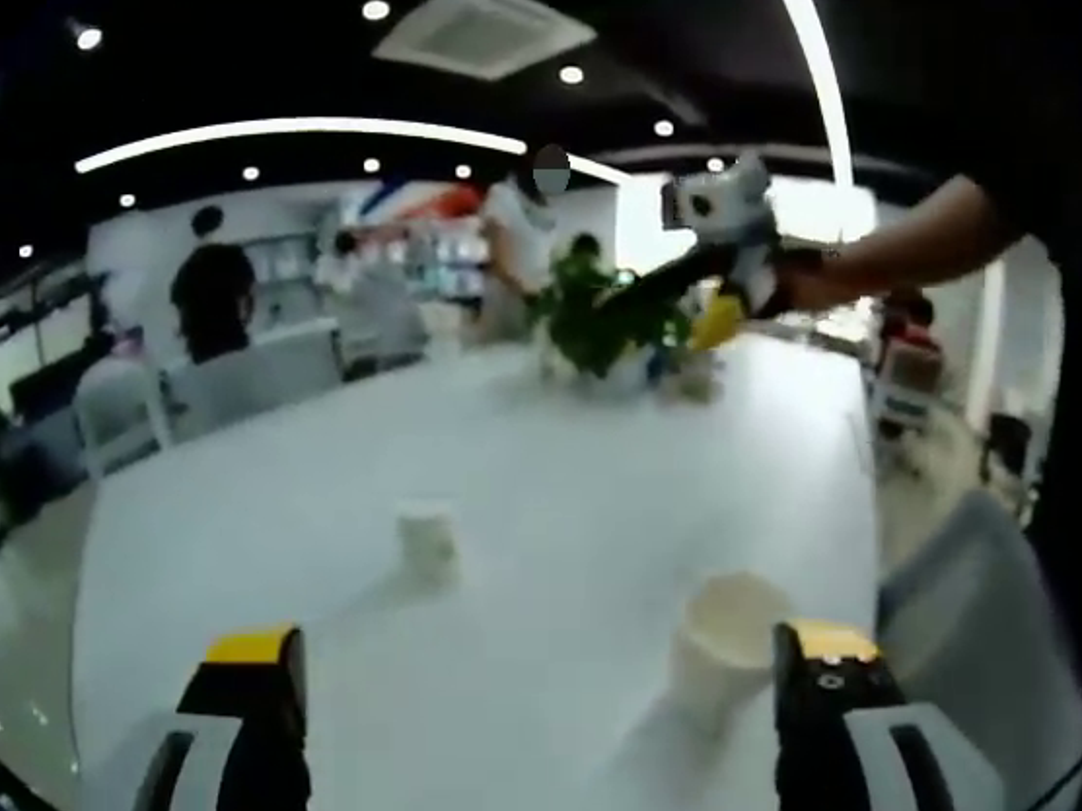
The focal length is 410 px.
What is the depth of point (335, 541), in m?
0.444
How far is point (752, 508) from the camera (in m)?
0.477
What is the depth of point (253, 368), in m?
0.890
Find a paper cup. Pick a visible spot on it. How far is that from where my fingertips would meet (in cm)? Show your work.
Where the fingertips would meet: at (522, 614), depth ~ 12.4 cm
Paper cup: at (429, 539), depth ~ 34.8 cm
Forward = object depth - fingertip depth = 34.8 - 12.4 = 22.4 cm
Right of the fingertips ~ -8.6 cm
Down from the fingertips ~ 2.3 cm
Straight-line distance = sqrt(forward**2 + right**2 + down**2) = sqrt(22.4**2 + (-8.6)**2 + 2.3**2) = 24.1 cm
